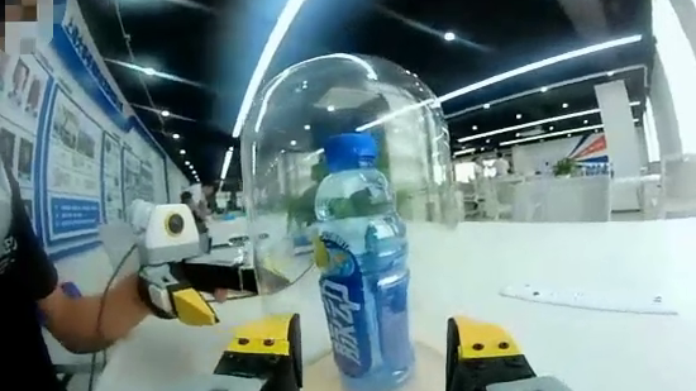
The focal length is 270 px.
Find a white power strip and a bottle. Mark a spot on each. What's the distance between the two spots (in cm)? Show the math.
White power strip: at (532, 294), depth ≈ 33.9 cm
Bottle: at (360, 251), depth ≈ 16.7 cm
Offset in the image plane ≈ 27.9 cm
Depth offset = 33.9 − 16.7 = 17.2 cm
Distance = √(offset in the image plane² + depth offset²) = √(27.9² + 17.2²) = 32.8 cm
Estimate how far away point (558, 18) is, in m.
2.179
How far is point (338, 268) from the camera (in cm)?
16.8
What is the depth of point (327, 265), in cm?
17.3
